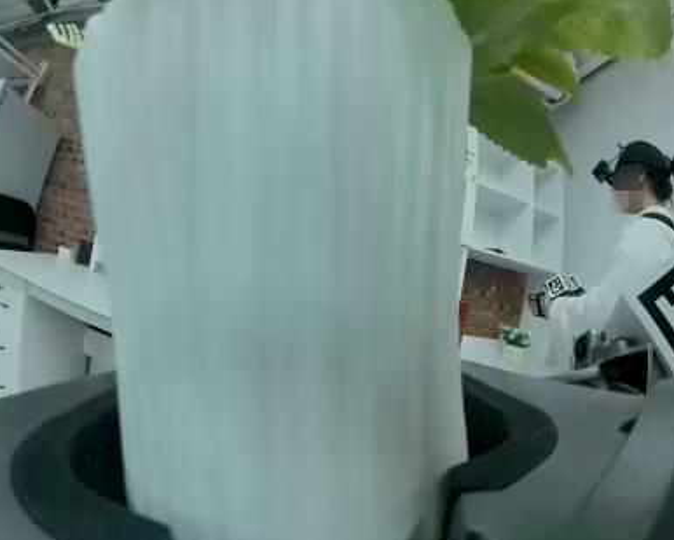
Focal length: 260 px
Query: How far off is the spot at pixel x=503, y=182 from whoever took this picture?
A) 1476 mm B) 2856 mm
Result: A)
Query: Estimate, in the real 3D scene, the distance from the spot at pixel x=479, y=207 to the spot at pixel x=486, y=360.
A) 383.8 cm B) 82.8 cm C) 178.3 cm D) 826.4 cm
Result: B)
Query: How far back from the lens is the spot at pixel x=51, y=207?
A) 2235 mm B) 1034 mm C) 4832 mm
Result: B)
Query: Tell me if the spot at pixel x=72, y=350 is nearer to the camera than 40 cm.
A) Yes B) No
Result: B)
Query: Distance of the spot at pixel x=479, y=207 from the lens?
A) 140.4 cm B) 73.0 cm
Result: A)
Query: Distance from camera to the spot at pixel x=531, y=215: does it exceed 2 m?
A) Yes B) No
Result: B)
